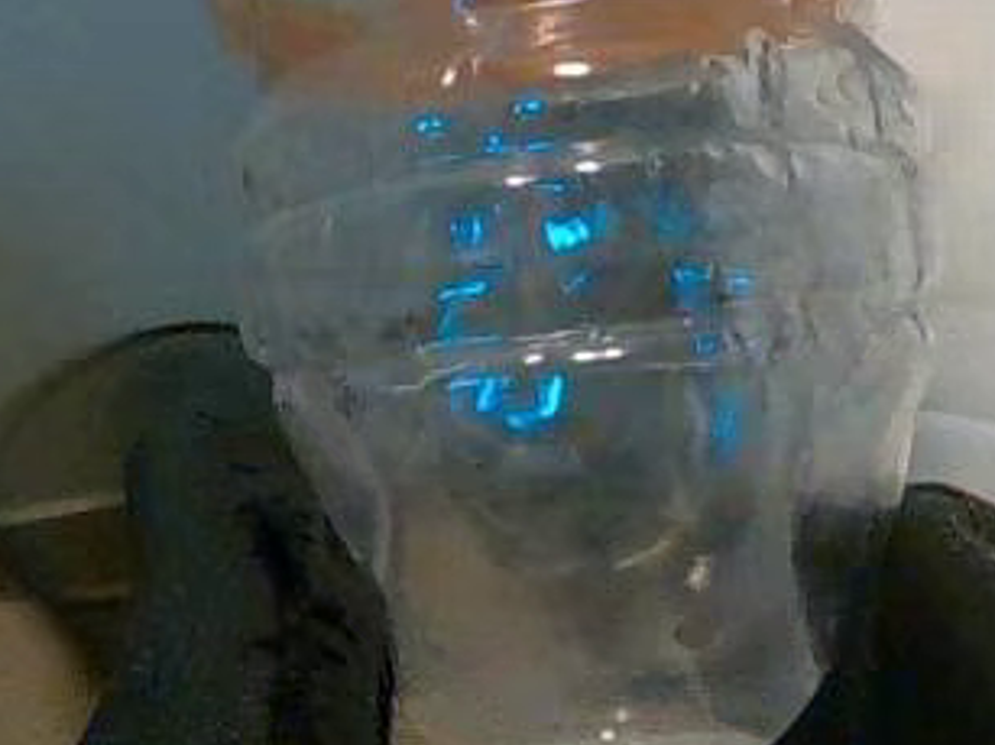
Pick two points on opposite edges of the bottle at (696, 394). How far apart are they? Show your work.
Real span ≈ 3.9 cm
Edges: (295, 437), (920, 371)
Apparent span = √((920 − 295)² + (437 − 371)²) = 628 px
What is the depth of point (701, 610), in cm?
7.8
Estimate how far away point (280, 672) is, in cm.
6.8
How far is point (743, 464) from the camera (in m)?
0.076
